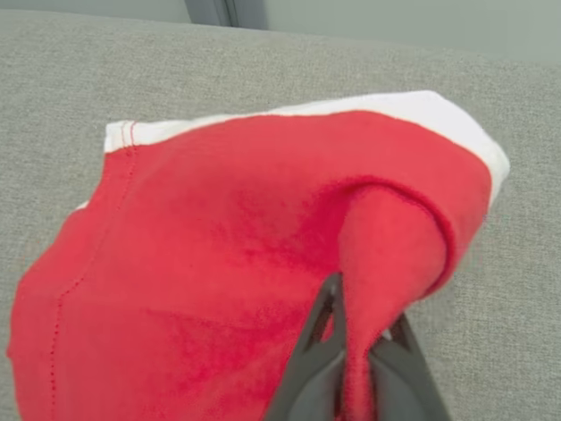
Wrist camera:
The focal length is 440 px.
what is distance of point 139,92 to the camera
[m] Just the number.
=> 0.276
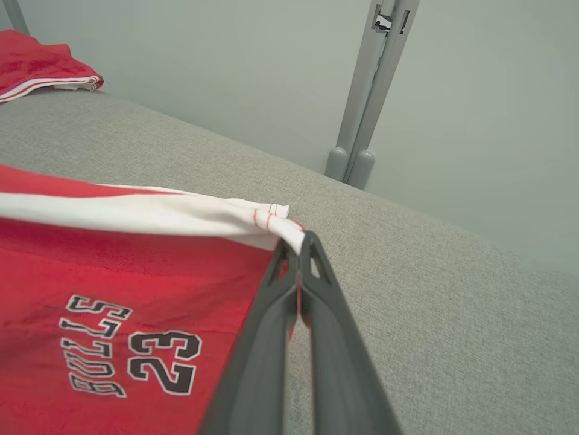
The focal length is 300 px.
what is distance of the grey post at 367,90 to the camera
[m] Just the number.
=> 0.547
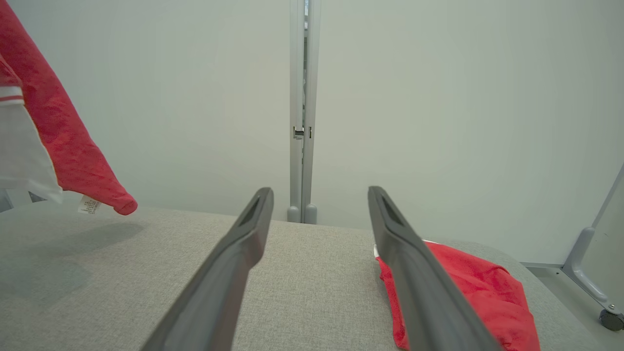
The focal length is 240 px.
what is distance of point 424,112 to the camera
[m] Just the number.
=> 0.660
